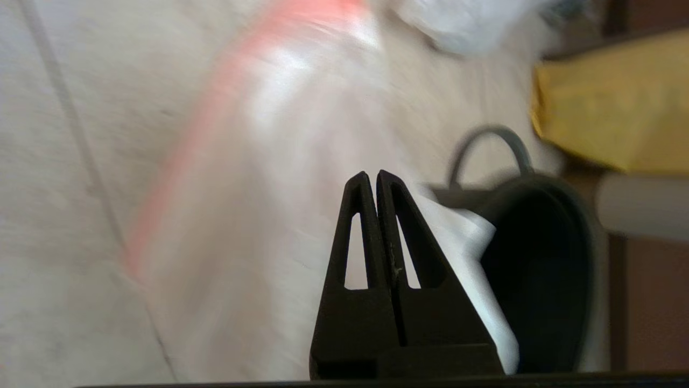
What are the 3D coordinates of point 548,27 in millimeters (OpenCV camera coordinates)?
(426, -359, 718)

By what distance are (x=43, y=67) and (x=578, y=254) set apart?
491mm

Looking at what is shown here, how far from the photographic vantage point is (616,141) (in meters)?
0.68

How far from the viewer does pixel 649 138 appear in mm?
643

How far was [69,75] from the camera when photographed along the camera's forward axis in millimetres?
286

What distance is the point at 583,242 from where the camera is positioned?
322mm

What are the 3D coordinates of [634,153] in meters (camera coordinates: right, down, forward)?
(0.572, -0.091, 0.678)

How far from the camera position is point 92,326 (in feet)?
1.07

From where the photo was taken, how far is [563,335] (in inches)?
13.35

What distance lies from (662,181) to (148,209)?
2.867 feet

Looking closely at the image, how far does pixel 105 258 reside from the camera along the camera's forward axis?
324 mm

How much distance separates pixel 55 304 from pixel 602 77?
851 millimetres

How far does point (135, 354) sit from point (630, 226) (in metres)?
0.88

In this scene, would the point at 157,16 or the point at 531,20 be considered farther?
the point at 531,20

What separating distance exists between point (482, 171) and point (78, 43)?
61.1 cm

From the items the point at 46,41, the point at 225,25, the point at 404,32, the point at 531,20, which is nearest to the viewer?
the point at 46,41

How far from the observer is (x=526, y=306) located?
0.37 meters

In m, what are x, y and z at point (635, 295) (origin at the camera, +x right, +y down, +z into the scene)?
(0.845, 0.276, 1.000)

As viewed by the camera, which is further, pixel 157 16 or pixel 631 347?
pixel 631 347

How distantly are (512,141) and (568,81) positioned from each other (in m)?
0.15

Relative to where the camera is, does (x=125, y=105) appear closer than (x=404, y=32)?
Yes

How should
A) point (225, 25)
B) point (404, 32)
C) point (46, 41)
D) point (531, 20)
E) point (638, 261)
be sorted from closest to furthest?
1. point (46, 41)
2. point (225, 25)
3. point (404, 32)
4. point (531, 20)
5. point (638, 261)

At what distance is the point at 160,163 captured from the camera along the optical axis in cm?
33.7
